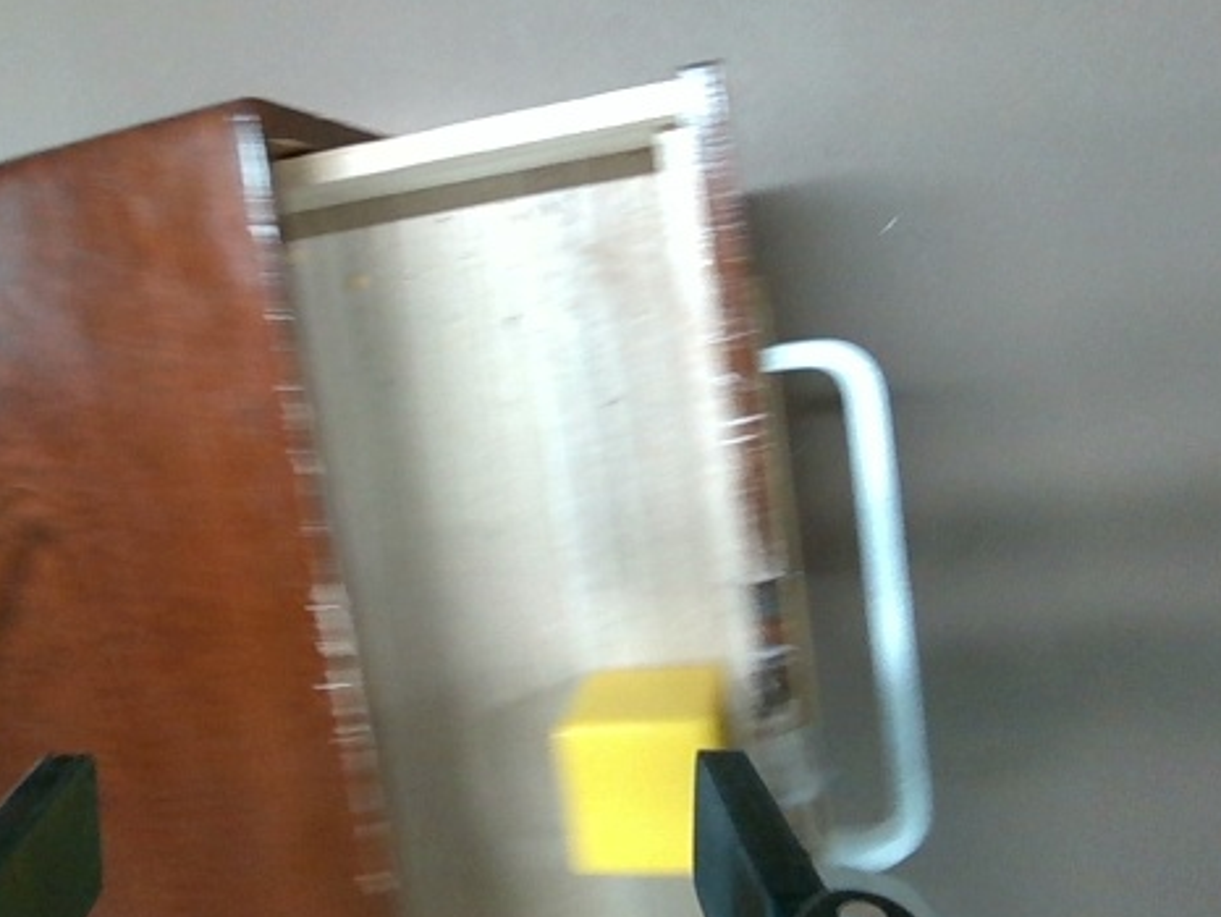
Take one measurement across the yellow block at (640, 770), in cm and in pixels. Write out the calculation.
True span ~ 6.1 cm
Edges: (635, 669), (647, 876)
Span in the image = sqrt((647 - 635)**2 + (876 - 669)**2) = 207 px
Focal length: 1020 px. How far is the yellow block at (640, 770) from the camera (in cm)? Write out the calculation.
Depth = focal length * true span / span in the image = 1020 * 6.1 / 207 = 30.1 cm
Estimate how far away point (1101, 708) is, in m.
0.424
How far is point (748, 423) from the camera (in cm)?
27.3
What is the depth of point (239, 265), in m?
0.287
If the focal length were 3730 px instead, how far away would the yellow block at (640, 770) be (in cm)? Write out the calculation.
Depth = focal length * true span / span in the image = 3730 * 6.1 / 207 = 109.9 cm
